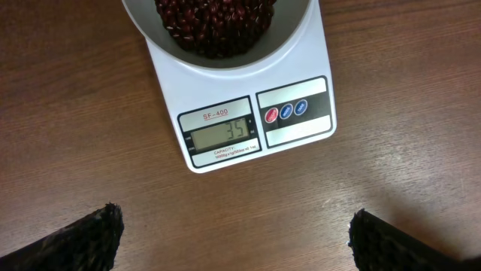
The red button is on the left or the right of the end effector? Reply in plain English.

For alignment with the red button, the direction of travel is right.

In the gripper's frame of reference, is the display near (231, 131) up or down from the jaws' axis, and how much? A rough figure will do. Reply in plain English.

The TCP, moving up or down in the gripper's own frame to center on the display near (231, 131), needs to go 1 inch down.

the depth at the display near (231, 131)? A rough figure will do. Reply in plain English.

Looking through the camera, the display near (231, 131) is about 9 inches away.

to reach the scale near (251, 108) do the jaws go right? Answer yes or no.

yes

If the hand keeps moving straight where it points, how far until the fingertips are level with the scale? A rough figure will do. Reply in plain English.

Along the gripper's pointing direction, the scale lies ahead of the fingertips by 6 inches.

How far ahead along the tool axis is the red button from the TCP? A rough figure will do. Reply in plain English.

In the pointing direction, the distance still to close between the jaws and the red button is 6 inches.

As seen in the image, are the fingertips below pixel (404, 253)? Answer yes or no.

No.

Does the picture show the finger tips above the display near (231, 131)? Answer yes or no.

No.

